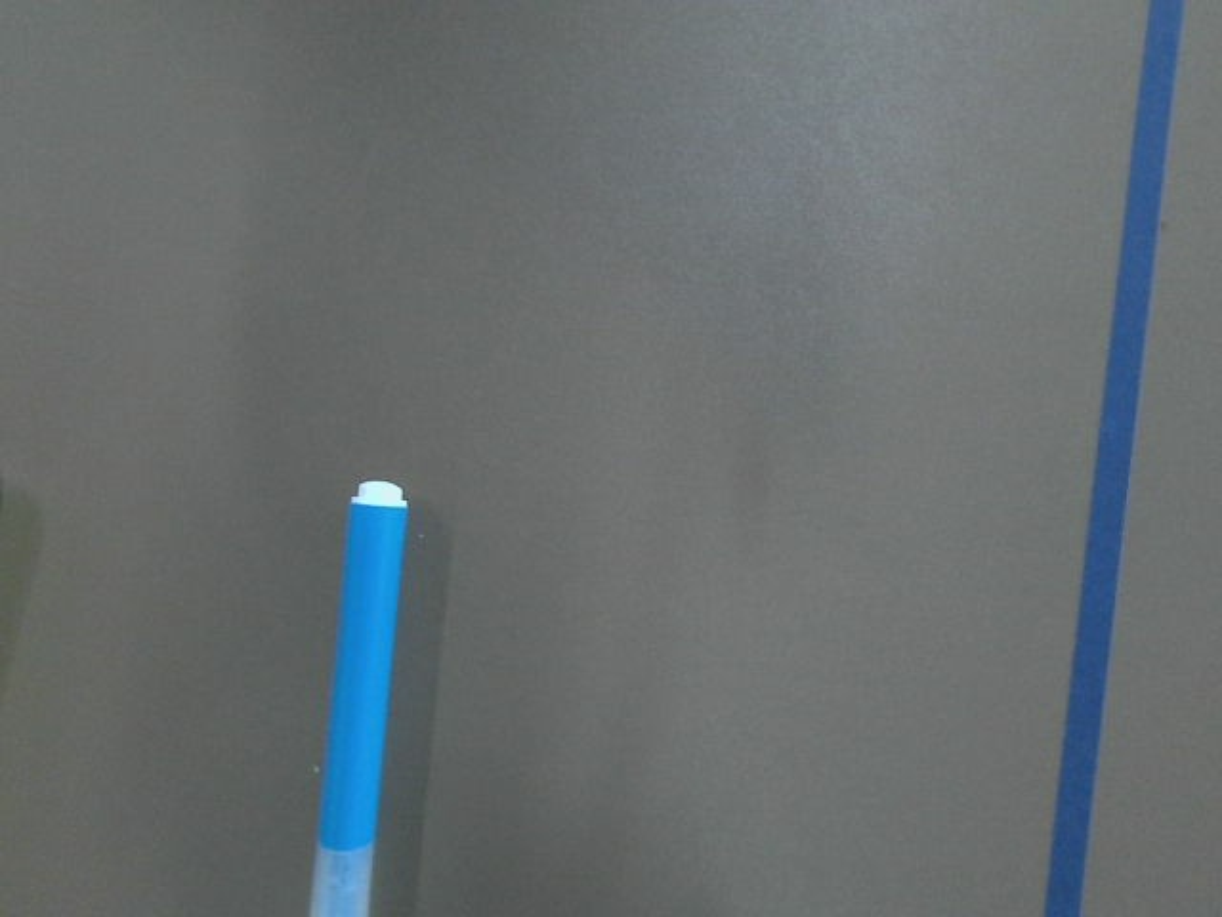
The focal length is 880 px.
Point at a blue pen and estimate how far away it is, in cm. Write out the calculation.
Position in the image: (379, 507)
Edge pixels: (333, 697), (388, 703)
Size in pixels = √((388 − 333)² + (703 − 697)²) = 55 px
Actual size ≈ 1.4 cm
Distance from the camera = focal length × actual size / size in pixels = 880 × 1.4 / 55 = 22.4 cm
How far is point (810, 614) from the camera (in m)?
0.249
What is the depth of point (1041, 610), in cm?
24.9
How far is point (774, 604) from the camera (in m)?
0.249
